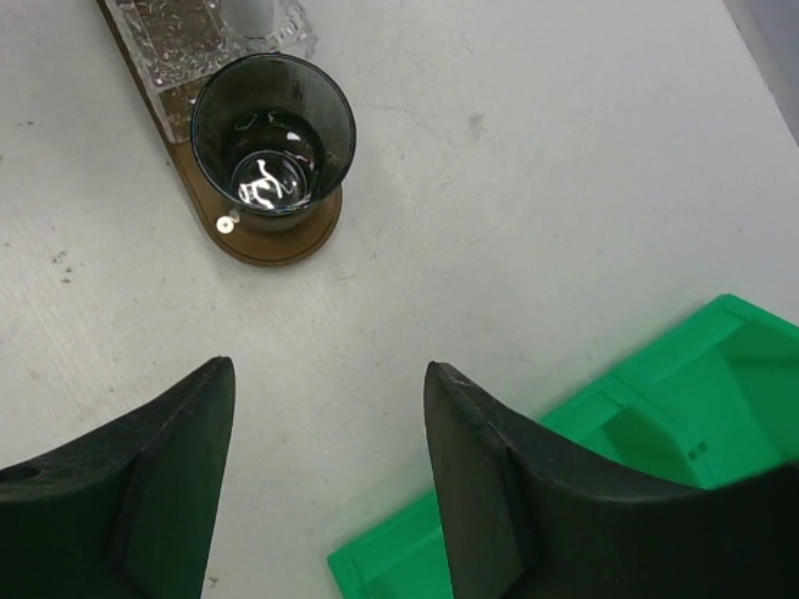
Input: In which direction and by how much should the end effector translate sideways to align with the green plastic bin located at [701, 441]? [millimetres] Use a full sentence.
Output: To be in line with the green plastic bin located at [701, 441], the fingertips should slide 238 mm right.
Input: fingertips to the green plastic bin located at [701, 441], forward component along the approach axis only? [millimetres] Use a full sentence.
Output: Along where the gripper points, the separation between its tips and the green plastic bin located at [701, 441] is 84 mm.
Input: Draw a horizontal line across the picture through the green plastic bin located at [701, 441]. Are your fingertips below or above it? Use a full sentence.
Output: In the picture, the fingertips are above the green plastic bin located at [701, 441].
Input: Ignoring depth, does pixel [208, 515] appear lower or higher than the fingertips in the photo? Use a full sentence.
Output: In the photo, pixel [208, 515] appears lower than the fingertips.
